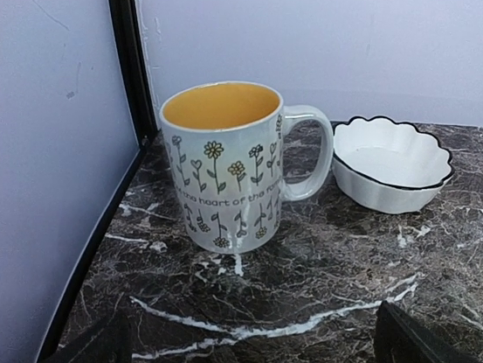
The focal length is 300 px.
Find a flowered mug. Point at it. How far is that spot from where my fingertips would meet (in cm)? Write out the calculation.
Where the fingertips would meet: pixel (254, 328), depth ≈ 9.2 cm
Flowered mug: pixel (224, 164), depth ≈ 18.5 cm
Ahead = object depth − fingertip depth = 18.5 − 9.2 = 9.3 cm
Right of the fingertips ≈ -1.7 cm
Down from the fingertips ≈ -5.7 cm
Total distance = √(ahead² + right² + down²) = √(9.3² + (-1.7)² + (-5.7)²) = 11.0 cm
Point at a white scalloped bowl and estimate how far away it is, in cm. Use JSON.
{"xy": [392, 164], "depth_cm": 32.2}
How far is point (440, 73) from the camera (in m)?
0.41
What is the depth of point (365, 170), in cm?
32.0
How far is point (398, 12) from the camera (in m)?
0.37
